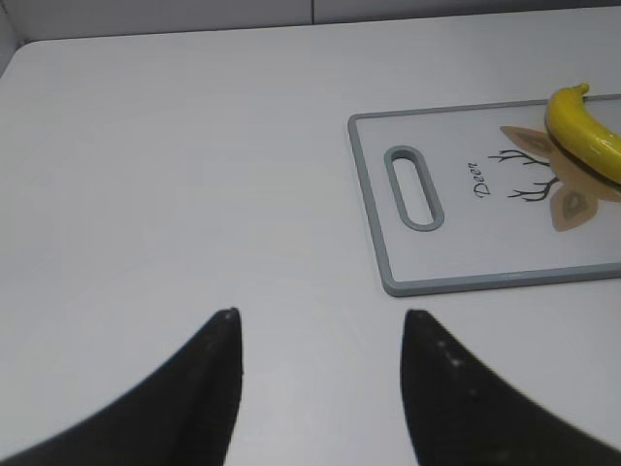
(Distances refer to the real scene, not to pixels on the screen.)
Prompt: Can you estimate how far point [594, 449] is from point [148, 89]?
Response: 58.2 centimetres

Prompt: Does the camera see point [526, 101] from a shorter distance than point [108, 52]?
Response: yes

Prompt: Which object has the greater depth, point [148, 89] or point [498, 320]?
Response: point [148, 89]

